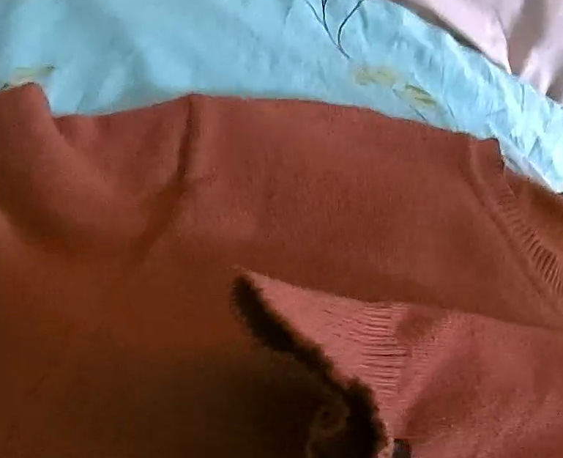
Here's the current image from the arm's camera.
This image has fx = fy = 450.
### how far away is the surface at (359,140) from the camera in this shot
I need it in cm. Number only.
22.4

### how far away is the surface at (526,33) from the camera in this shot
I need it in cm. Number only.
33.0

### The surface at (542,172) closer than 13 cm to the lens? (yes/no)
No.

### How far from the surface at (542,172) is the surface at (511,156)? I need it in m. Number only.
0.038

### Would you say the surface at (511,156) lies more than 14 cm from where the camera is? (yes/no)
Yes.

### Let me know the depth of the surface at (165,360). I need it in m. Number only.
0.136

